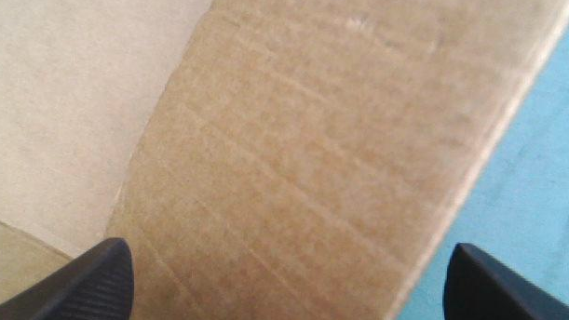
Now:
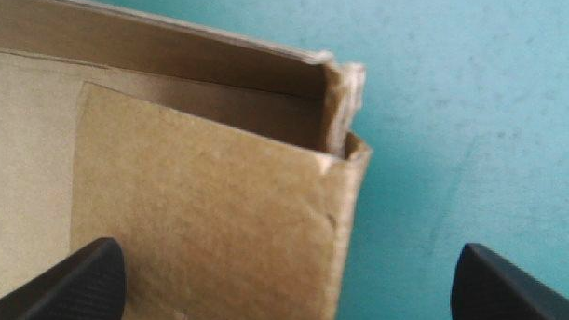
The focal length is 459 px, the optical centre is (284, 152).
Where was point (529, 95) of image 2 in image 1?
out of view
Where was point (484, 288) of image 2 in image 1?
on the gripper
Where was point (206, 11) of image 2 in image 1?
out of view
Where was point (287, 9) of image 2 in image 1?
out of view
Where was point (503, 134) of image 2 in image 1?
out of view
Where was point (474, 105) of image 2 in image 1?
out of view
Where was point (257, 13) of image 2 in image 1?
out of view
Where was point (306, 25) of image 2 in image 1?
out of view
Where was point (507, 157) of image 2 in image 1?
out of view
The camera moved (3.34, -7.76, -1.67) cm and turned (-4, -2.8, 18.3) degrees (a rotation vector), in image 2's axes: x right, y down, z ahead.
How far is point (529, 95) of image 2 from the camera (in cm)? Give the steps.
In image 1: out of view, so can't triangulate
Estimated depth ≈ 17.9 cm
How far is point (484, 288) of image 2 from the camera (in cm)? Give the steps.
In image 1: it moves with the camera, so can't triangulate
Estimated depth ≈ 10.5 cm
